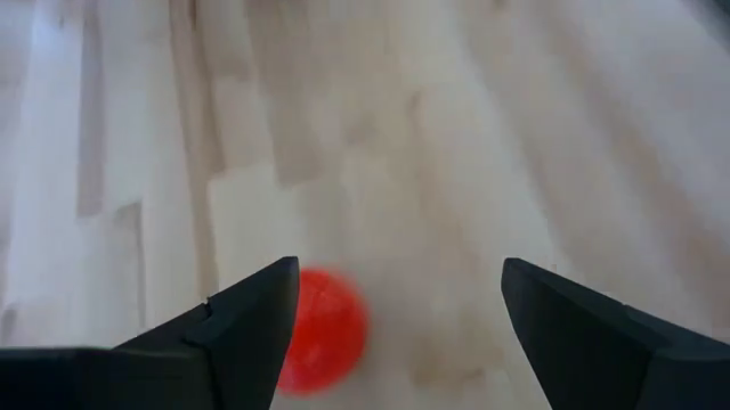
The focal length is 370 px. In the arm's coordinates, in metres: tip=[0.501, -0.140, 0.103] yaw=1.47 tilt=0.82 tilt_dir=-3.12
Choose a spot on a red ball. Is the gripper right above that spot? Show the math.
Red ball: at (331, 325)
Where the gripper would land: (410, 320)
Gap right in the image: about -0.033 m
Gap up in the image: about -0.006 m
Image right, in the arm's axes = (cos(yaw), sin(yaw)) = (cos(1.47), sin(1.47)) = (0.101, 0.995)
Image up, in the arm's axes = (-sin(yaw), cos(yaw)) = (-0.995, 0.101)
Move = gap right * image right + gap up * image up = -0.033 * (0.101, 0.995) + (-0.006) * (-0.995, 0.101) = (0.003, -0.033) m
Goal = tip + move = (0.501, -0.140) + (0.003, -0.033) = (0.504, -0.173) m
Length of the move = sqrt(0.003^2 + (-0.033)^2) = 0.033 m
Lined up (within 0.02 m)? 0.033 >= 0.02, so no
